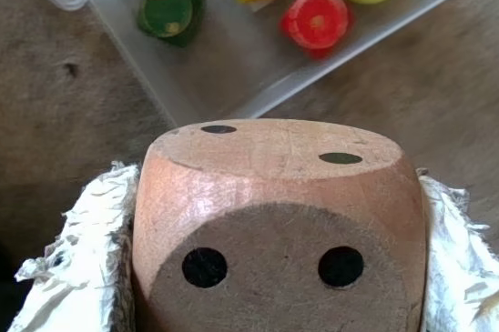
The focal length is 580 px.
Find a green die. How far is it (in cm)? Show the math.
Location: (168, 17)
Edge pixels: (141, 1), (200, 22)
Size in the image = sqrt((200 - 141)^2 + (22 - 1)^2) = 63 px
True size ≈ 5.5 cm
Depth = focal length * true size / size in the image = 580 * 5.5 / 63 = 50.6 cm
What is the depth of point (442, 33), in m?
0.55
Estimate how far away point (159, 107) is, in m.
0.58
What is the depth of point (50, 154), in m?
0.62
